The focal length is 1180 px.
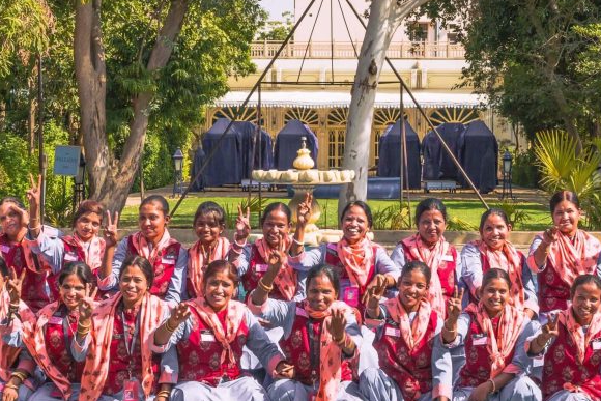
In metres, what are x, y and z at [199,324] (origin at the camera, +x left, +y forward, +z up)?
(0.61, 7.07, -0.75)

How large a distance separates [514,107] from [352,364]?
2126 centimetres

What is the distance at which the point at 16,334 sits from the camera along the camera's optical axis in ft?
24.0

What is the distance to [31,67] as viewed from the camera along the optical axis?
880 inches

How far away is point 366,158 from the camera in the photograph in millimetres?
19473

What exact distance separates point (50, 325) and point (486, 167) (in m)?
26.7

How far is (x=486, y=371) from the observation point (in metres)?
7.19

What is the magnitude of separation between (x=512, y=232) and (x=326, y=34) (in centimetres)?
3251

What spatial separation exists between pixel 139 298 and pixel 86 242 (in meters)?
1.79

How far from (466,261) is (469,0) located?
19229 millimetres

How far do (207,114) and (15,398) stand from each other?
34.5 meters

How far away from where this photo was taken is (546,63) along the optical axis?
25967 mm

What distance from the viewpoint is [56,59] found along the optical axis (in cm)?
2401

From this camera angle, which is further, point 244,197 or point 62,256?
point 244,197

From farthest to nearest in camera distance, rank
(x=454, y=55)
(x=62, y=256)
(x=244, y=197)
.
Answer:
(x=454, y=55) > (x=244, y=197) > (x=62, y=256)

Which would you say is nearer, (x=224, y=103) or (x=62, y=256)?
(x=62, y=256)

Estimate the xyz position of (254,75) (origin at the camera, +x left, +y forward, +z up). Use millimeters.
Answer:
(1632, 41642, 4433)

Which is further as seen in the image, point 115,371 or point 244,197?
point 244,197

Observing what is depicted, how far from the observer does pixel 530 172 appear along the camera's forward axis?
126 ft

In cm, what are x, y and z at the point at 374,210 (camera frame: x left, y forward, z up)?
(-165, 2612, -23)

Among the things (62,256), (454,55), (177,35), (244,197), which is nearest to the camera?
(62,256)

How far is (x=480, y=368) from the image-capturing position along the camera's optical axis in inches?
284

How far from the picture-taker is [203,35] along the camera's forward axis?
74.5 ft
